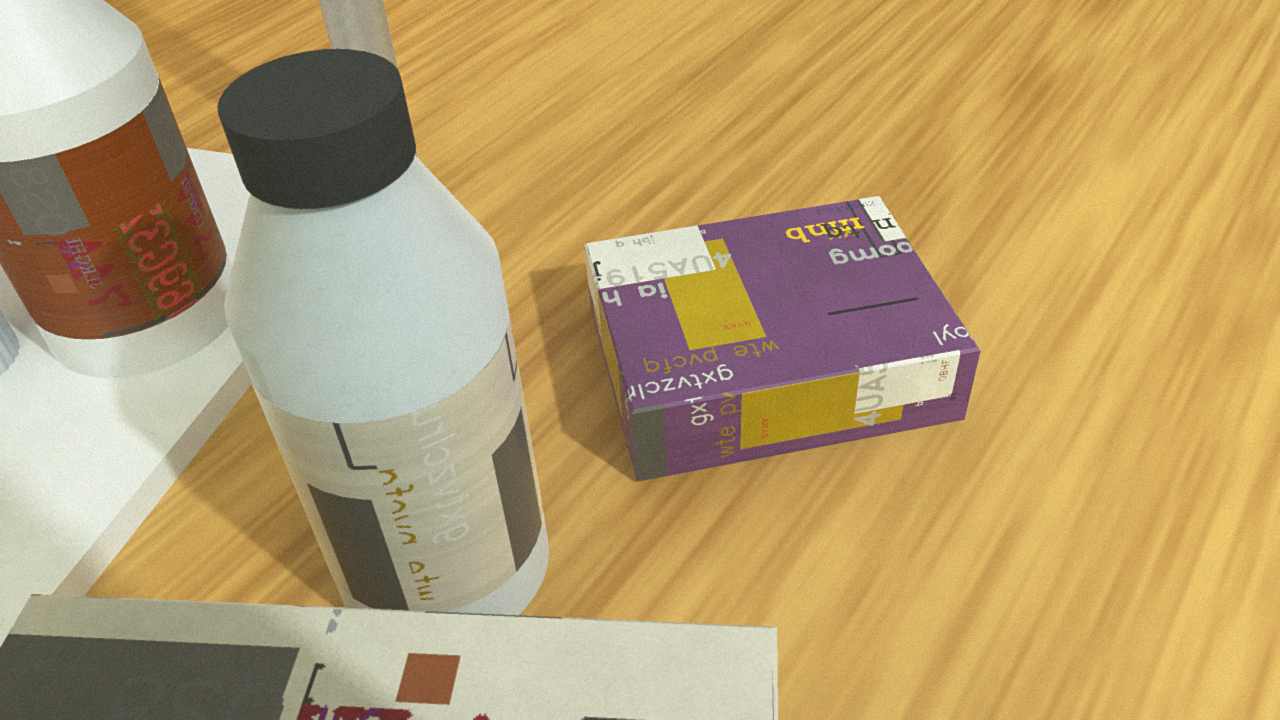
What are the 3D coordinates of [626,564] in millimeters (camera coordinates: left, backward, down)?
(3, -261, 50)

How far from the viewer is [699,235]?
312 millimetres

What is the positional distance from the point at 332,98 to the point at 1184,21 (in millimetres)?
405

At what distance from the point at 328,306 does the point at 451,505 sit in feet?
0.174

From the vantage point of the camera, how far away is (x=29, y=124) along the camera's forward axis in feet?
0.825

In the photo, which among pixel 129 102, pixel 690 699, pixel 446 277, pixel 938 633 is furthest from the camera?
pixel 129 102

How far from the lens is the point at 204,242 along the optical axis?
30.4 cm

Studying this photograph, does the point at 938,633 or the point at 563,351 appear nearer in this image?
the point at 938,633

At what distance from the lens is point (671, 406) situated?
263 millimetres

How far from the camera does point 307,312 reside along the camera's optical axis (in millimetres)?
182

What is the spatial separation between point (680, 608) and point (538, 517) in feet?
0.131

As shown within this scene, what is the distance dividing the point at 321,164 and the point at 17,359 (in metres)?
0.198

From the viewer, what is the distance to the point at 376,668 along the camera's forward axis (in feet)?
0.535

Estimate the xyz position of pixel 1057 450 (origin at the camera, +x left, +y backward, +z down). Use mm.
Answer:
(-110, -281, 24)

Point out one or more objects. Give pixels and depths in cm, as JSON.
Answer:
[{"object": "bottle", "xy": [380, 343], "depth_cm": 18.4}]

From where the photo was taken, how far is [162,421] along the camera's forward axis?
11.49 inches

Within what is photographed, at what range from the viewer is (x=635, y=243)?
0.311 metres
